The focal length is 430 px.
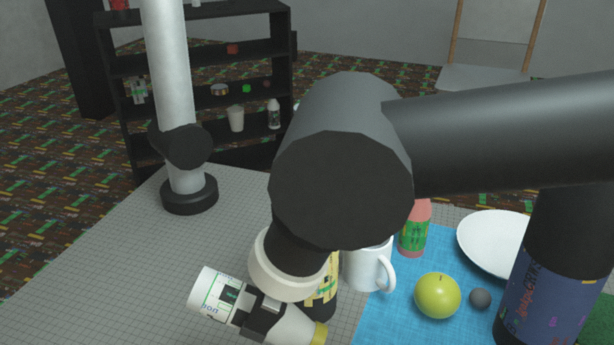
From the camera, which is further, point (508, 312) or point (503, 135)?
point (508, 312)

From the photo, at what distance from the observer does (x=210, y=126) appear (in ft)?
7.50

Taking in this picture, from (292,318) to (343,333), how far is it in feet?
0.52

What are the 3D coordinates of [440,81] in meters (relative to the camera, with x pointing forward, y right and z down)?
(2.154, 0.670, -0.456)

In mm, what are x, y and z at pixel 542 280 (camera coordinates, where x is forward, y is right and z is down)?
(456, 250, 115)

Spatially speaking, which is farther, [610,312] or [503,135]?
[610,312]

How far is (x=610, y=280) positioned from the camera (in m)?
0.64

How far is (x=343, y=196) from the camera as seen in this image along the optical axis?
27.3 cm

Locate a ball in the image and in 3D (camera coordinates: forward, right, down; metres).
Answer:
[480,298], at (0.580, 0.234, 0.171)

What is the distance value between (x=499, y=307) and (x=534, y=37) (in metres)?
2.04

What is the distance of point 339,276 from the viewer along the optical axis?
65.0 cm

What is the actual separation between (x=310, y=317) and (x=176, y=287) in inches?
8.31

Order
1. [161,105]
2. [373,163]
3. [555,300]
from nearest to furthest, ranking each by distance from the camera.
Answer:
[373,163], [555,300], [161,105]

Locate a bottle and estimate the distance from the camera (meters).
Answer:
[238, 304], 0.427 meters

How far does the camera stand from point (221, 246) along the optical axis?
0.71 metres

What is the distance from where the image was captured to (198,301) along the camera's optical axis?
42.5 cm

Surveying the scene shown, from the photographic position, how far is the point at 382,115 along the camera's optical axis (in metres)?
0.28

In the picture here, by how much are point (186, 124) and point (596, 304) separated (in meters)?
0.65

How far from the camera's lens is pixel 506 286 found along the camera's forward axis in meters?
0.52
